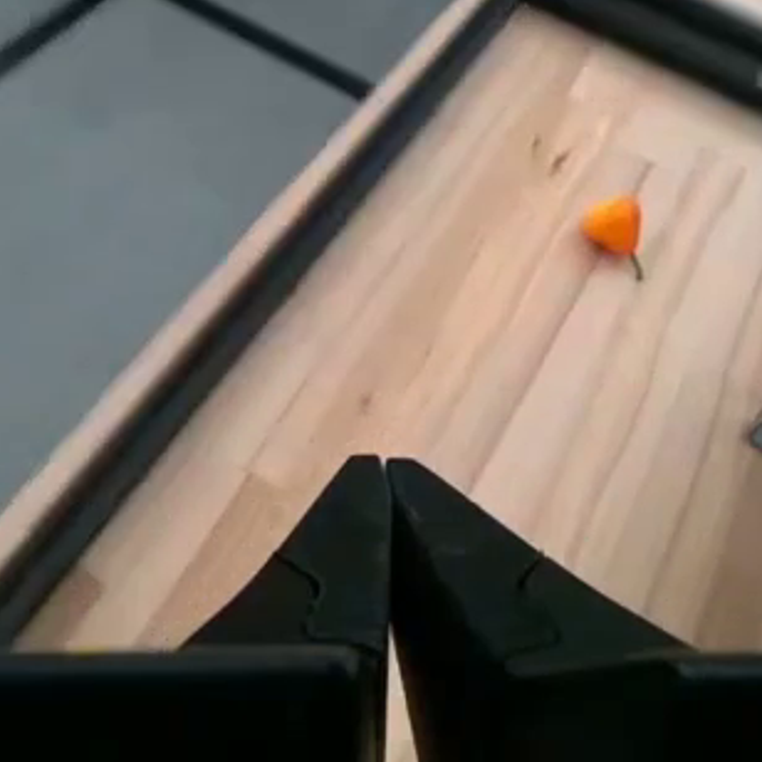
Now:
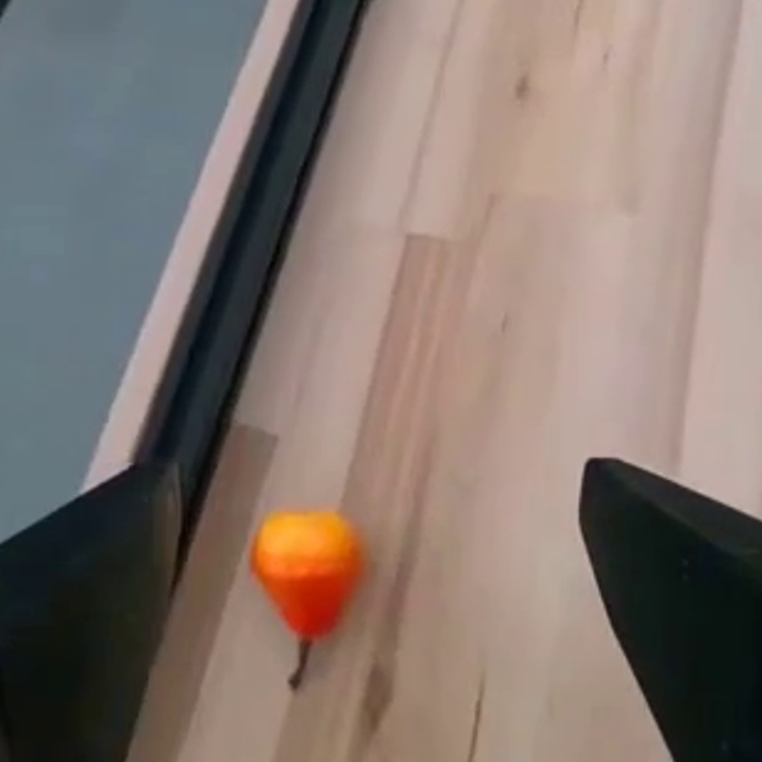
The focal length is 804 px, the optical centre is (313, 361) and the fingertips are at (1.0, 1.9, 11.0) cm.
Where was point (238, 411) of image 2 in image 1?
[83, 562]
